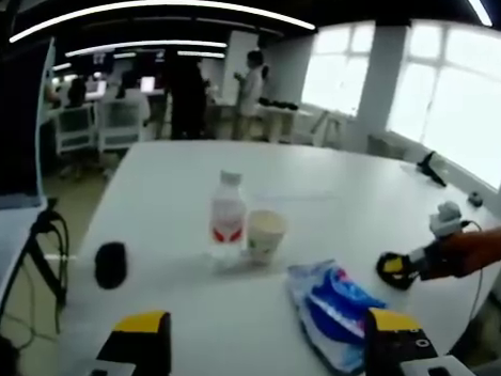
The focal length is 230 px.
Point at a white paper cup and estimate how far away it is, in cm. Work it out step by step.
Pixel: (266, 226)
Endpoints: (266, 210), (266, 263)
Apparent size = 263 − 210 = 53 px
Actual size ≈ 9.6 cm
Distance = focal length × actual size ÷ apparent size = 230 × 9.6 ÷ 53 = 41.7 cm
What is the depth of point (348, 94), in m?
3.261
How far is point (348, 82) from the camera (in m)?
3.207
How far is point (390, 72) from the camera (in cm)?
237.6
